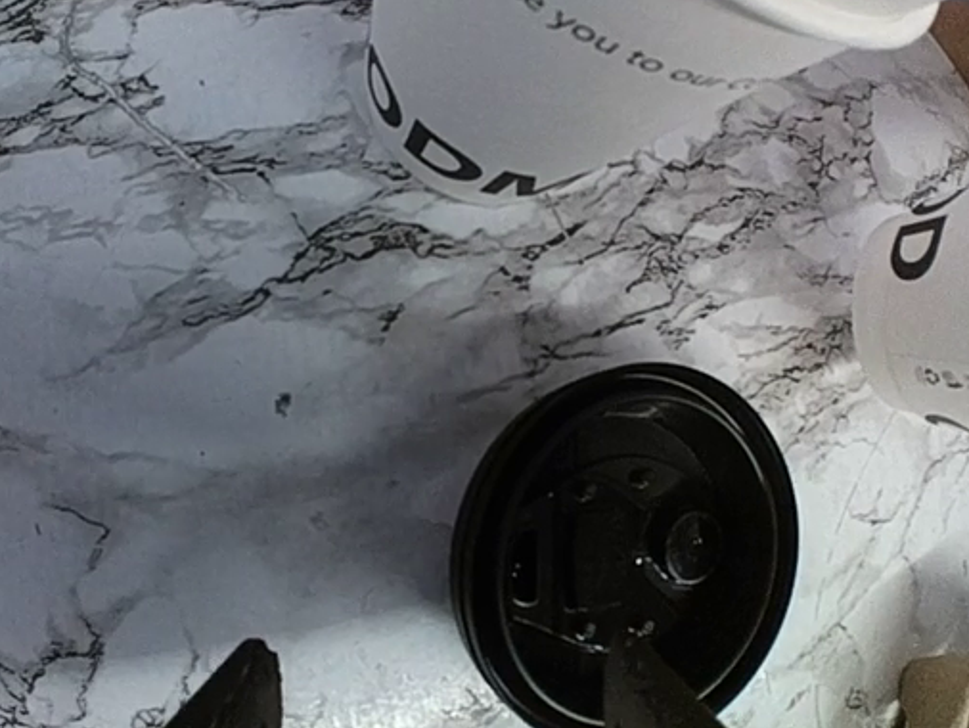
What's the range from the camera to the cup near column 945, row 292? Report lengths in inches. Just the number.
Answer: 4.7
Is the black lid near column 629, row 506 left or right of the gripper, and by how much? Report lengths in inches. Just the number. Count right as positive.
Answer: 1.7
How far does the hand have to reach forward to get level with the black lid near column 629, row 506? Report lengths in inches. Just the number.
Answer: 1.9
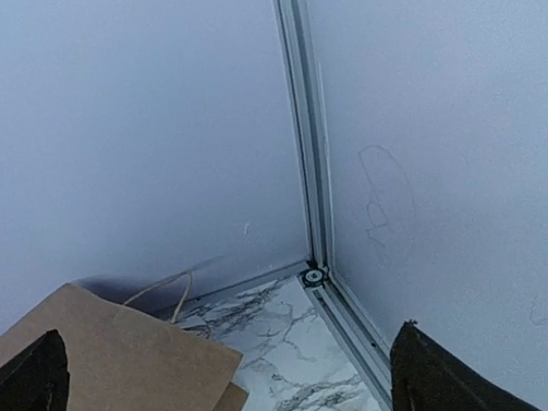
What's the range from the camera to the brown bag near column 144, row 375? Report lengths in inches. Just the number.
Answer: 12.9
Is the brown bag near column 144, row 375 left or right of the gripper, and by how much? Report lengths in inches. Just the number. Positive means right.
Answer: -3.2
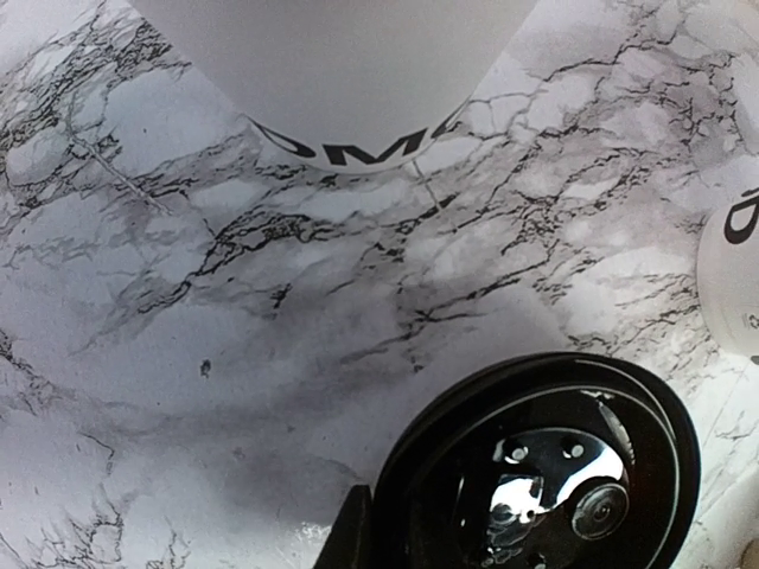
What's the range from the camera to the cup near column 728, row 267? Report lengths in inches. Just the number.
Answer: 3.8
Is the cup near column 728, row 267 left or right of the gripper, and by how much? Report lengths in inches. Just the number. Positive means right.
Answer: 4.3
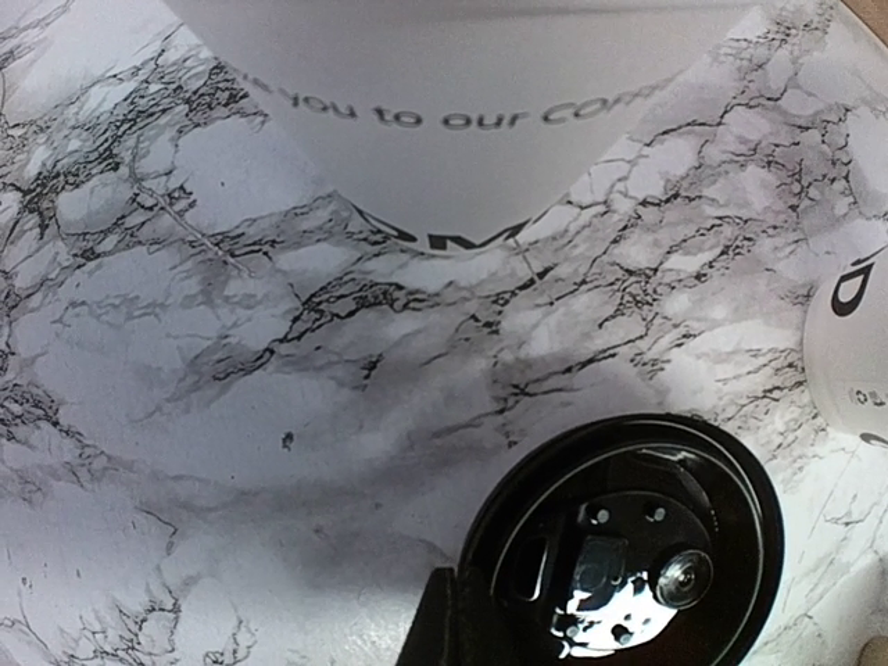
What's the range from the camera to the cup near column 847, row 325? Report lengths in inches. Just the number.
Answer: 4.2
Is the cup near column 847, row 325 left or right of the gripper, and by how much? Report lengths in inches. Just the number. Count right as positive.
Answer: 4.6
